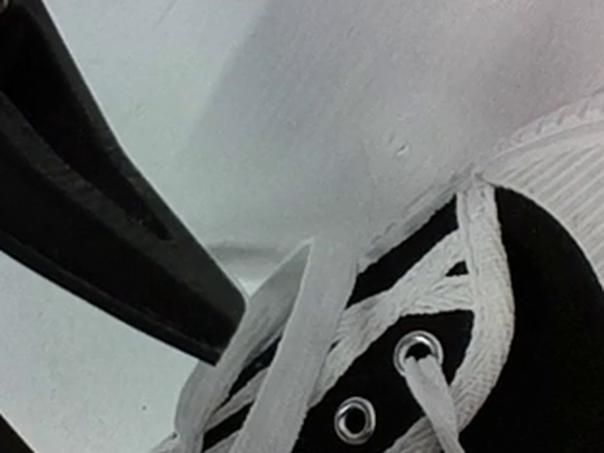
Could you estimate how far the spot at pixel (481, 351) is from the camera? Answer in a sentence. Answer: The distance between the lens and the spot at pixel (481, 351) is 4.2 inches.
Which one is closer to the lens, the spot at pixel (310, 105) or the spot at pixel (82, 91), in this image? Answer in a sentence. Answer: Between the spot at pixel (310, 105) and the spot at pixel (82, 91), the one closer to the camera is the spot at pixel (82, 91).
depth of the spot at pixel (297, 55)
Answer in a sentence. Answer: Relative to the camera, the spot at pixel (297, 55) sits at a depth of 7.6 inches.
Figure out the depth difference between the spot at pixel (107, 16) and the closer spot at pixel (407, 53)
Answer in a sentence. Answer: The offset in depth of the spot at pixel (107, 16) relative to the spot at pixel (407, 53) is 3.6 inches.
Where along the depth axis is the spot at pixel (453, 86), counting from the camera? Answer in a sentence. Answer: Along the camera's viewing axis, the spot at pixel (453, 86) is 6.3 inches out.
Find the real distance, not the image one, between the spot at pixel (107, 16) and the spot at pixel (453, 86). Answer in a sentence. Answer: Taking depth into account, the spot at pixel (107, 16) and the spot at pixel (453, 86) are 6.4 inches apart.
